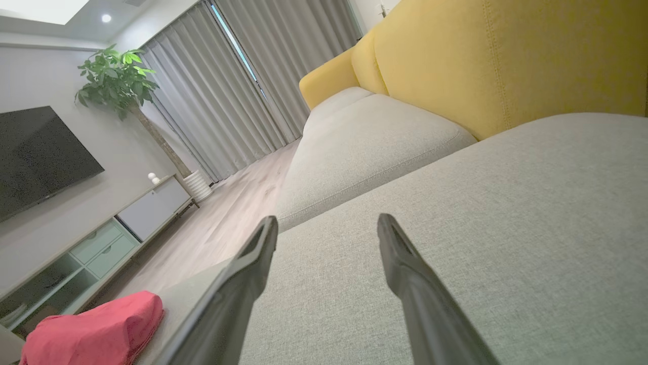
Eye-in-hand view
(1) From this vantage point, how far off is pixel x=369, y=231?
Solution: 329 mm
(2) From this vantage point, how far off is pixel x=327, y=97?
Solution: 2621 mm
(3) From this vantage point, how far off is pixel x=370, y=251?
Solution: 295 mm
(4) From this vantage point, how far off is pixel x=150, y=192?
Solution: 2409 mm
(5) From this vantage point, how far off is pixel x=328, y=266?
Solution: 306 mm
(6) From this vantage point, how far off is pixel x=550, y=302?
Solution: 168 mm
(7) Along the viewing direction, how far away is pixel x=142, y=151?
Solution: 2940 mm
